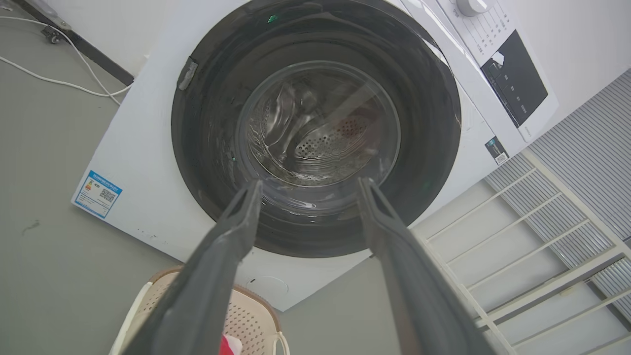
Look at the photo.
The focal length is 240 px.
How far does the door @ x=206, y=124 lie from the point of view of this shot?
=> It's about 40.1 centimeters away.
Give me the range from the camera to the pale slatted rack @ x=518, y=237.
=> About 149.3 centimeters.
Is pixel x=176, y=195 less than 100 centimeters from the camera?
=> Yes.
Distance from the door @ x=206, y=124 to the pale slatted rack @ x=518, y=237?
=> roughly 190.1 centimeters
Please determine whether pixel x=584, y=160 is closer to the camera than pixel x=267, y=243.
=> No.
Is pixel x=265, y=142 more than 100 centimeters from where the picture was taken?
=> No.
distance camera pixel x=53, y=240
=> I'd estimate 46.1 centimeters.
Pixel x=494, y=154 is how far from the camera?
=> Maybe 47.6 centimeters.
